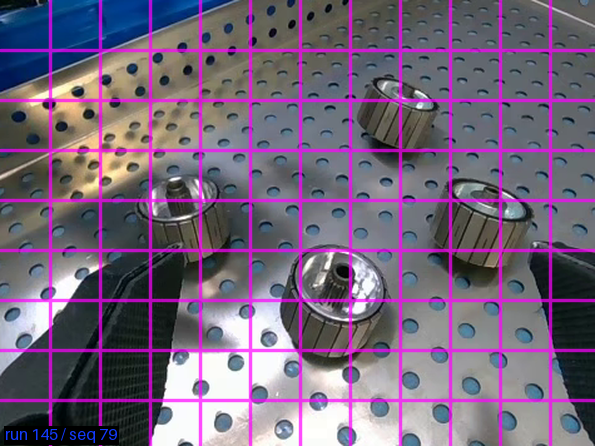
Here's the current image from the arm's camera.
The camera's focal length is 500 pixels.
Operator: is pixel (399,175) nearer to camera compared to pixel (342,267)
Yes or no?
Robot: no
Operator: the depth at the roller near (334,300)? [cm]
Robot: about 17.5 cm
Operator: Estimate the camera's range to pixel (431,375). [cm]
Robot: about 17.9 cm
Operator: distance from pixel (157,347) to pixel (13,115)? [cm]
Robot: about 20.7 cm
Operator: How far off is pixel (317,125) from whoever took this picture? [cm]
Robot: about 26.7 cm
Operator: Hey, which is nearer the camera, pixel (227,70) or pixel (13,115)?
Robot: pixel (13,115)
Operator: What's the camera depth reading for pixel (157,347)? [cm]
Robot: about 8.5 cm
